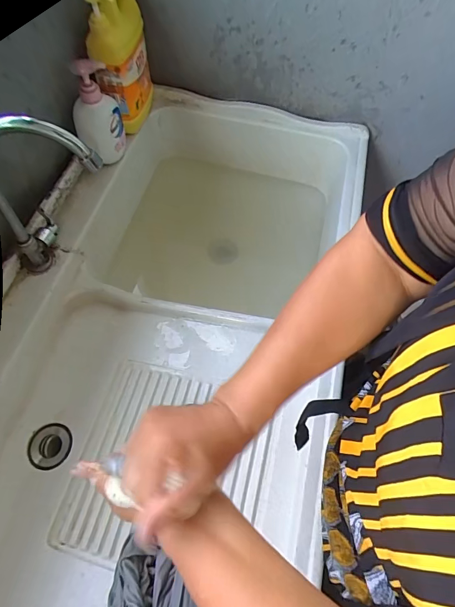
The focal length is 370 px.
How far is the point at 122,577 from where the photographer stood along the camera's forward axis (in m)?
0.43

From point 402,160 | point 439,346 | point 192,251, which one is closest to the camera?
point 439,346

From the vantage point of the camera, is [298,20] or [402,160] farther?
[402,160]

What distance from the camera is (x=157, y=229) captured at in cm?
112.7

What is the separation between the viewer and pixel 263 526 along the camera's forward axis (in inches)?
18.67

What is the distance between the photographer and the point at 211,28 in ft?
2.38

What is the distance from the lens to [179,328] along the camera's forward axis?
64.0cm

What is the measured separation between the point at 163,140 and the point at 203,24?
248mm

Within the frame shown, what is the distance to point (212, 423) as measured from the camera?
303 millimetres

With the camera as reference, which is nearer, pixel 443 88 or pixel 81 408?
pixel 81 408

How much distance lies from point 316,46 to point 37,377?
0.75 m

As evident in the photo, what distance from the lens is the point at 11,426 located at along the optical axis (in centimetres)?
57.0

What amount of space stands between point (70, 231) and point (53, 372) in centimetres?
25.0

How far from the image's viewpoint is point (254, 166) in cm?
89.1

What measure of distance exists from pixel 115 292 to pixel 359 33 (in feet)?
1.97

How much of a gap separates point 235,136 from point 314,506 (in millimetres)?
750

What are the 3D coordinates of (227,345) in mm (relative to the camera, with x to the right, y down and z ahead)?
(0, 71, 610)

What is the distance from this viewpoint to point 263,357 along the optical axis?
32.8 cm

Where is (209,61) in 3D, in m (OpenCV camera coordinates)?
(-0.040, -0.540, 0.815)

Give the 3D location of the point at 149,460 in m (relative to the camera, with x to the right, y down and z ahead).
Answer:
(-0.059, 0.118, 0.275)

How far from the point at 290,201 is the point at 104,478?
817 millimetres

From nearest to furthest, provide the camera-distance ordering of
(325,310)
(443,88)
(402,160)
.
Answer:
(325,310) < (443,88) < (402,160)
